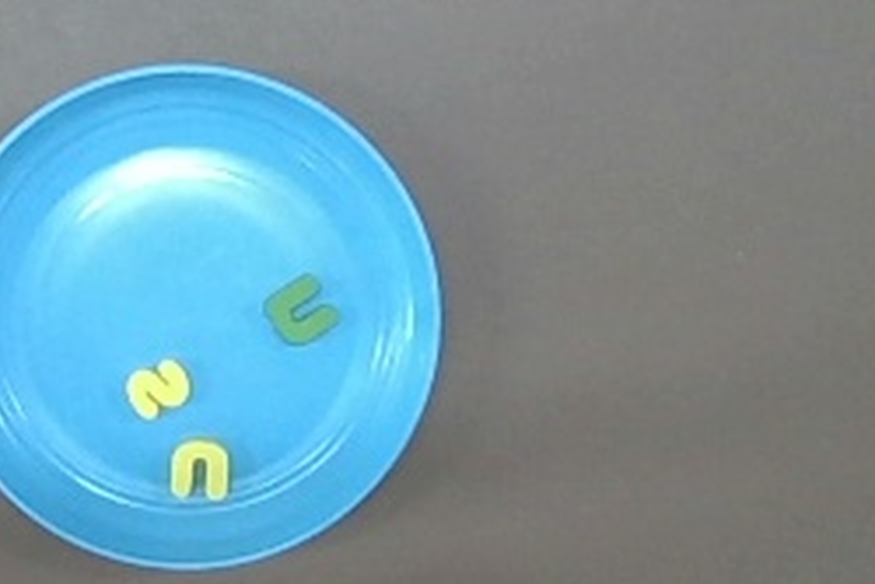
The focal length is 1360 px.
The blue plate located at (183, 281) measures 7.7 inches across.
